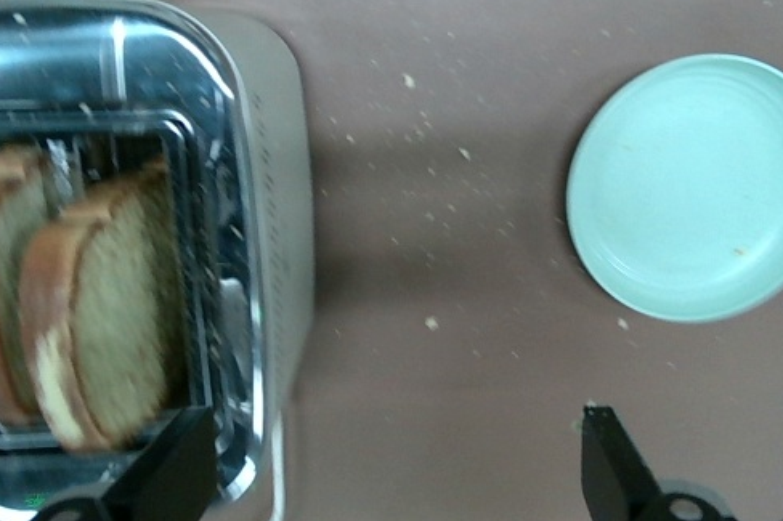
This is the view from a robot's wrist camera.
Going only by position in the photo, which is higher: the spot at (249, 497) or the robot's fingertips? the robot's fingertips
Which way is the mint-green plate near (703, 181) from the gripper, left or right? right
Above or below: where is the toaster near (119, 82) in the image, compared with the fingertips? above
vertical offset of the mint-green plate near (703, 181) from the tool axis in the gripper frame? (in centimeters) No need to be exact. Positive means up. 4
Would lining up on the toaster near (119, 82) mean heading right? nope
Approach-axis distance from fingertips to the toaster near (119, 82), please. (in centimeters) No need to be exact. 10
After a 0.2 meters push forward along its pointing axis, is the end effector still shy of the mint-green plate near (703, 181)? yep
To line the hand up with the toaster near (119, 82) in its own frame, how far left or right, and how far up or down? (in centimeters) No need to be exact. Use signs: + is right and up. (-12, 10)
